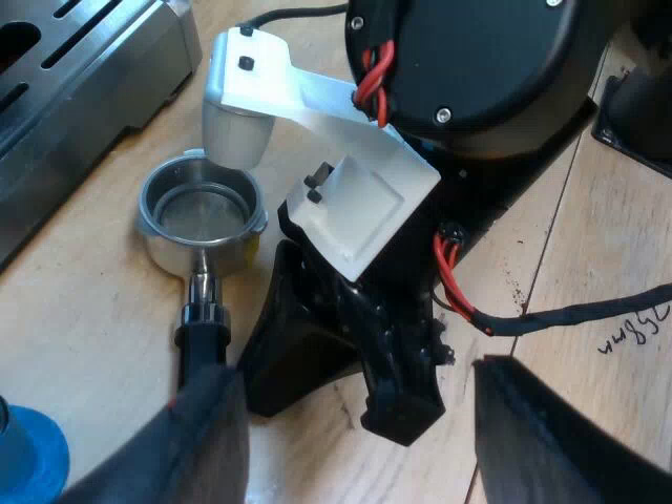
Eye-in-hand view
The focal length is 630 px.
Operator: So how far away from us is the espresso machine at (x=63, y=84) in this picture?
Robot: About 30.5 centimeters.
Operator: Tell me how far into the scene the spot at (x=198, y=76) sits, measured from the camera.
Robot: About 41.1 centimeters.
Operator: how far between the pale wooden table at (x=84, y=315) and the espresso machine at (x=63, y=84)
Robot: About 11.1 centimeters.
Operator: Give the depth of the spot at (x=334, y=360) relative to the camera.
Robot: About 26.2 centimeters.
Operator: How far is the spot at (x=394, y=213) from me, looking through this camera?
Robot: About 21.8 centimeters.
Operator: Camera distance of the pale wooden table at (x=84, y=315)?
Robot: About 31.1 centimeters.
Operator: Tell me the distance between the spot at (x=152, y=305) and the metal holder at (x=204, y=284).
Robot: About 3.2 centimeters.
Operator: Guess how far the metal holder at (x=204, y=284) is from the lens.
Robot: About 31.1 centimeters.
